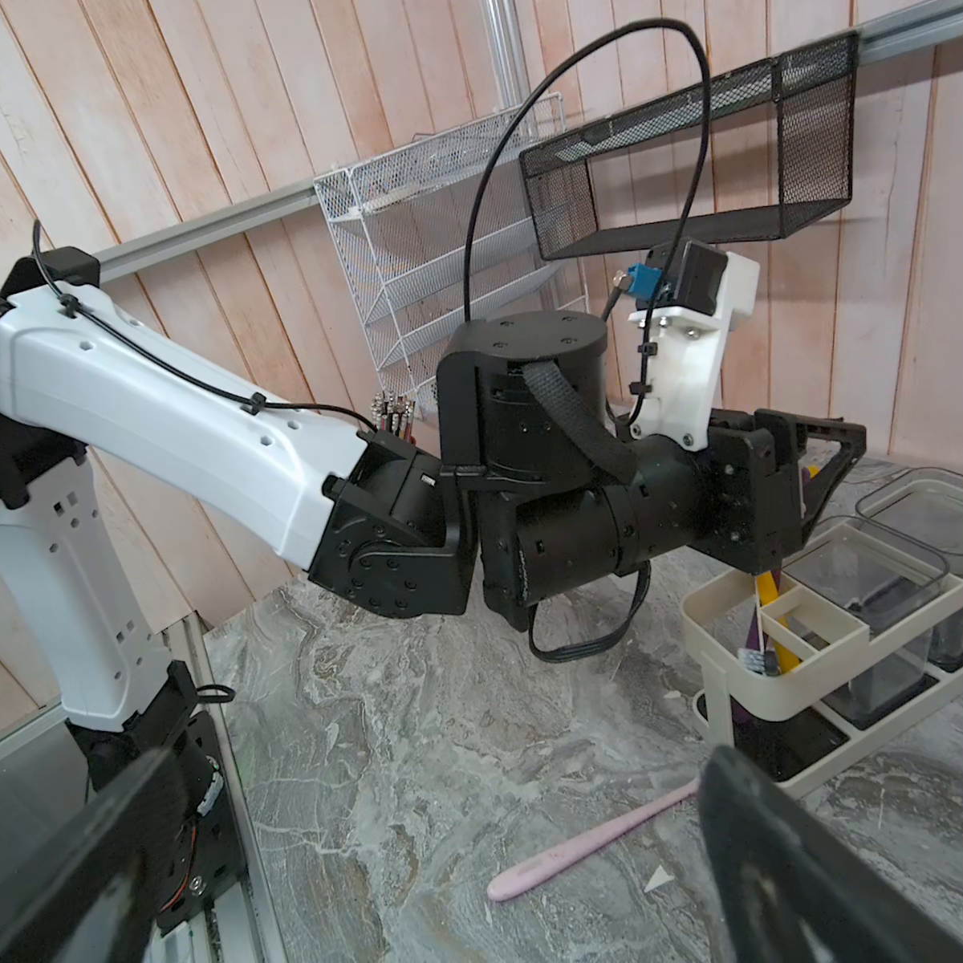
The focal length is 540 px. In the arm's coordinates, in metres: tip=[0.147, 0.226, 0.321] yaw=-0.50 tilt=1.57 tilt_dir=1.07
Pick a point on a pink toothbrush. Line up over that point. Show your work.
Pink toothbrush: at (579, 847)
Spot straight below the gripper: below the image
Offset right in the image: about -0.005 m
Offset up in the image: about 0.164 m
Image right, in the arm's axes = (cos(yaw), sin(yaw)) = (cos(-0.50), sin(-0.50)) = (0.878, -0.479)
Image up, in the arm's axes = (-sin(yaw), cos(yaw)) = (0.479, 0.878)
Move = offset right * image right + offset up * image up = -0.005 * (0.878, -0.479) + 0.164 * (0.479, 0.878) = (0.074, 0.146) m
New position = tip + move = (0.147, 0.226) + (0.074, 0.146) = (0.221, 0.372) m
Length of the move = sqrt(0.074^2 + 0.146^2) = 0.164 m
Lined up to begin with (within 0.02 m)? 0.164 >= 0.02, so no
